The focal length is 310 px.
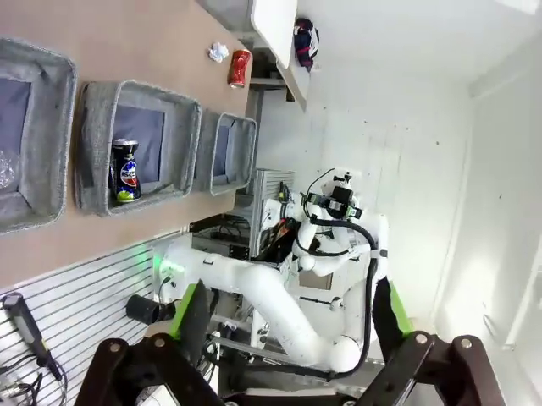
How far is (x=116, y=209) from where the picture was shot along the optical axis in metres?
0.462

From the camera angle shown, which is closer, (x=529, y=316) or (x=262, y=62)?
(x=529, y=316)

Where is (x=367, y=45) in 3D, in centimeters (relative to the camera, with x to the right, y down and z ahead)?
(96.0, -169.8, 278.5)

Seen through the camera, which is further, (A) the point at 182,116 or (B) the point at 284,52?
(B) the point at 284,52

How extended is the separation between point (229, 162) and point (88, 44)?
0.657 m

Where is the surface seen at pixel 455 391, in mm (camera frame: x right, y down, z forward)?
(63, 64, 80)

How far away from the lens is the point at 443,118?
3.072 m

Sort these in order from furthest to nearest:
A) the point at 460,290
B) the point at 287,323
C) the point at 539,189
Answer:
the point at 460,290 → the point at 539,189 → the point at 287,323

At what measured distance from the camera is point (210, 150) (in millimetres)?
746

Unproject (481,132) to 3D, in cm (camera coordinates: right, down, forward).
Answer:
(216.8, -79.6, 263.9)

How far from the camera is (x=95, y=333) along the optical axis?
2.249 ft

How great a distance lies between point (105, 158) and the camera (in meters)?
0.403

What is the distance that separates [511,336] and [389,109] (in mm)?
2686

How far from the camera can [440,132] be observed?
3.098 meters

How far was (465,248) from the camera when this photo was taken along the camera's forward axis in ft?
9.043

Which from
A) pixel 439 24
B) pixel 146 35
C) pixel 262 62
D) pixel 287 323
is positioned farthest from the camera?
pixel 262 62

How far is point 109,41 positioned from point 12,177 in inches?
11.76

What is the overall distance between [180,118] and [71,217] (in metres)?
0.342

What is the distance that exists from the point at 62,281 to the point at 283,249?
192.5 cm

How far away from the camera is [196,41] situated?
2.285 ft

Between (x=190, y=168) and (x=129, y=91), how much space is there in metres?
0.235

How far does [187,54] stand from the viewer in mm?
676

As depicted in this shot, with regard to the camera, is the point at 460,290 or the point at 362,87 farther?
the point at 362,87
